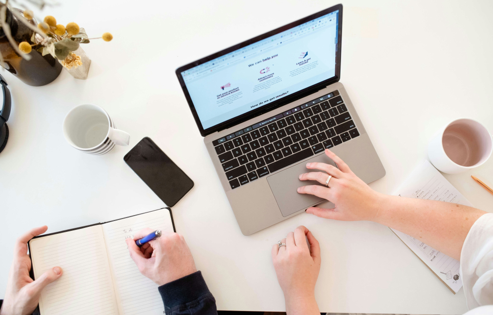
Query: Does the white ceramic mug at (92, 130) fall at a range of less than 140cm from the camera? Return a boolean.
Result: true
Query: From this vantage point, how far off is the keyboard key at (290, 160) in cm? Leave out the unit.
Result: 63.5
Query: Say the depth of the laptop. Report lengths in cm. Leave out the unit.
Result: 64.5
Query: depth from camera for the black smartphone
Report lengths in cm. Leave out the unit.
Result: 64.7
Query: What's the z-distance of the handwritten note on paper from the camera in cm? Leave out the unit.
Result: 63.4
Query: Find the depth of the laptop keyboard. Report lengths in cm. Leave out the unit.
Result: 63.9
Query: Please tell me the depth of the point at (416, 12) as seen from the camera. Report lengths in cm. Leave out the unit.
Result: 71.4
Query: Report the point-to-point distance between the handwritten note on paper at (433, 192) and the point at (86, 180). Report lengths in cm. Leave out the unit.
Result: 67.4
